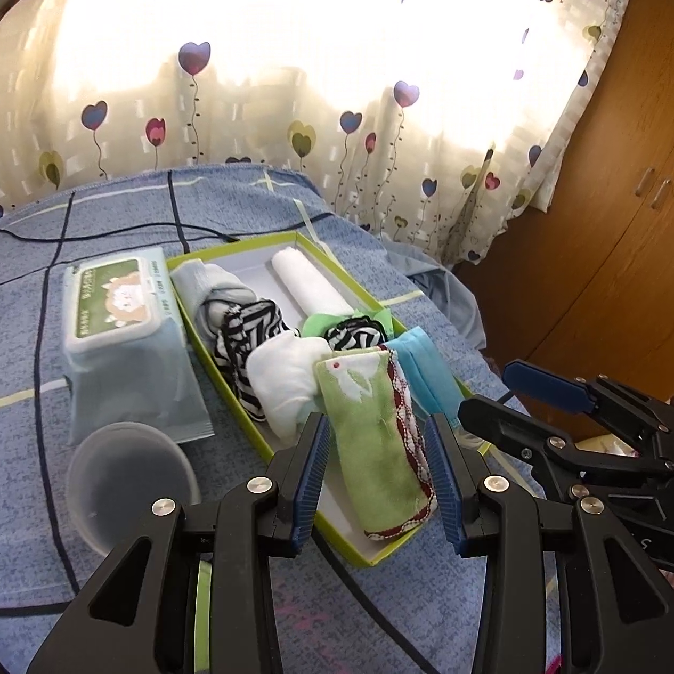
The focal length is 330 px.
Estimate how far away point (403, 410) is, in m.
0.191
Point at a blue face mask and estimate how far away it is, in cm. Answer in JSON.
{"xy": [433, 386], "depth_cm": 23.6}
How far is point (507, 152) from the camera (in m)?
0.709
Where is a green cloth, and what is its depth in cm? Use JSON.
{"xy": [389, 499], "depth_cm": 17.0}
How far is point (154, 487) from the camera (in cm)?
11.4
